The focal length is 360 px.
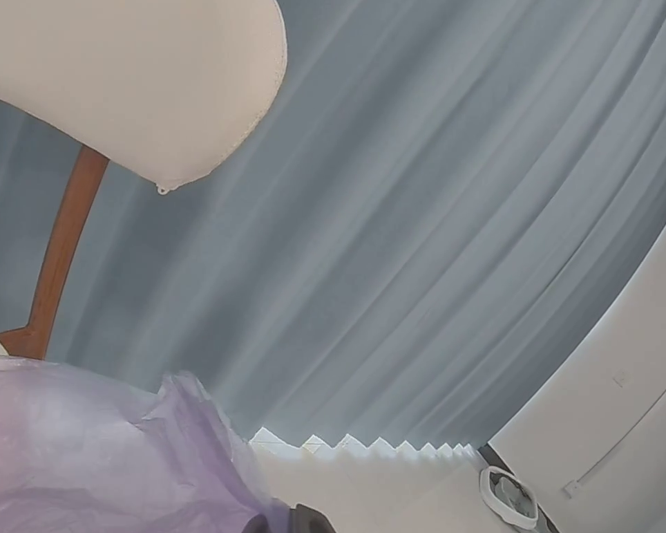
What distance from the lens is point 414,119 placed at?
58.0 cm

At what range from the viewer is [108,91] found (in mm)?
197

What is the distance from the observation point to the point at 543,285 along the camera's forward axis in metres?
1.26

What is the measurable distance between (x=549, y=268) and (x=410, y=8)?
104.0 centimetres

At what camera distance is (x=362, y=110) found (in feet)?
1.91

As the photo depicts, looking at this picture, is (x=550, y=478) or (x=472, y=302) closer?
(x=472, y=302)

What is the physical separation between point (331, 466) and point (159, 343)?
2.518 ft

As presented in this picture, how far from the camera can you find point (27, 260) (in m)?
0.37

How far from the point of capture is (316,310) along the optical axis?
797 mm

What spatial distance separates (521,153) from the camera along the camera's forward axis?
2.730 ft

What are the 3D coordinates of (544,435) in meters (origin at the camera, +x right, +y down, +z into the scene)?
(1.344, 0.978, 1.922)

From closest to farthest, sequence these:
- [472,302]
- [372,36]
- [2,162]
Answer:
[2,162] < [372,36] < [472,302]

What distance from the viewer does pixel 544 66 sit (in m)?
0.68

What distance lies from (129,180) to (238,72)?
36.7cm

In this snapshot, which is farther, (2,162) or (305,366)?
(305,366)

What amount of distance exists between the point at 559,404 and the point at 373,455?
4.669 feet

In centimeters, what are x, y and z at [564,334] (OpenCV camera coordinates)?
(119.0, 30.0, 166.7)

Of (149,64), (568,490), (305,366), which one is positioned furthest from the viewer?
(568,490)

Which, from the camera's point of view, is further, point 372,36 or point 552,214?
point 552,214

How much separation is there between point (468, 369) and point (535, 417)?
3.808 ft

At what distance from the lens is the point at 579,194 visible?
1.10 metres

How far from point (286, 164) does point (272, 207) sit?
7.7 cm

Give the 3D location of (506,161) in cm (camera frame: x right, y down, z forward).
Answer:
(41.9, -26.0, 83.7)
